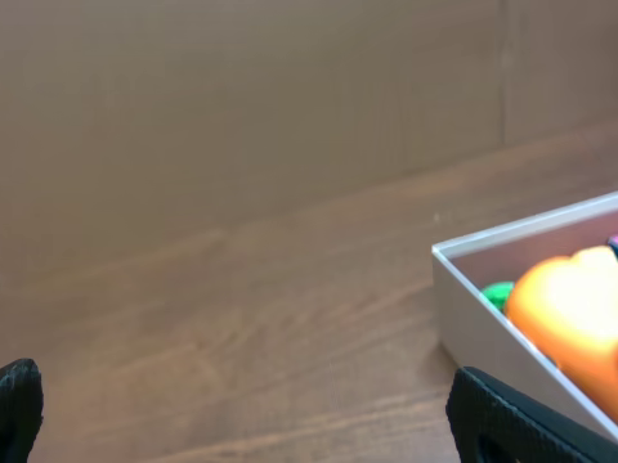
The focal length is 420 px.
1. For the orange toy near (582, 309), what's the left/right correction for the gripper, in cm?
18.2 right
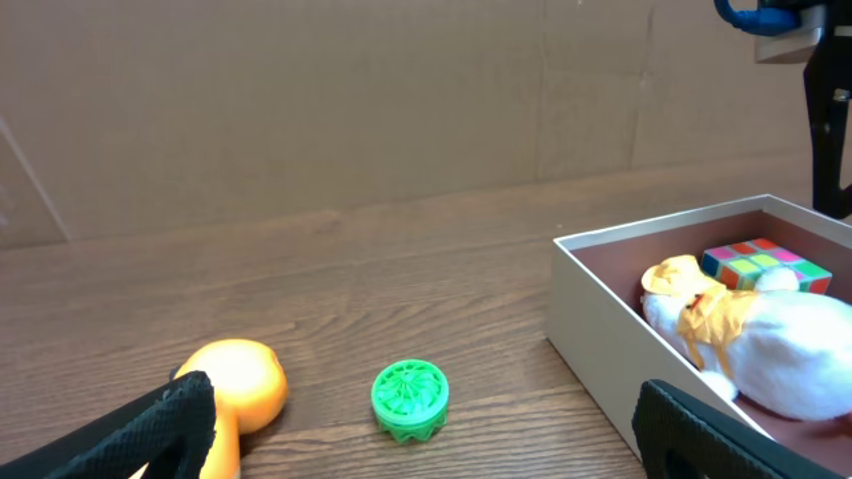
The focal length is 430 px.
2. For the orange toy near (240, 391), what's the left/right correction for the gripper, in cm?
11.4 left
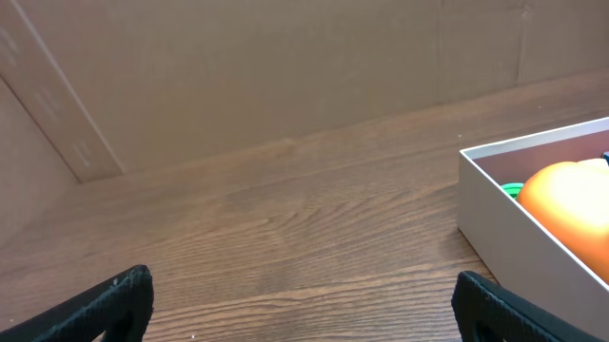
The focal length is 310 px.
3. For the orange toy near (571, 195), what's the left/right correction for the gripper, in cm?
18.2 right
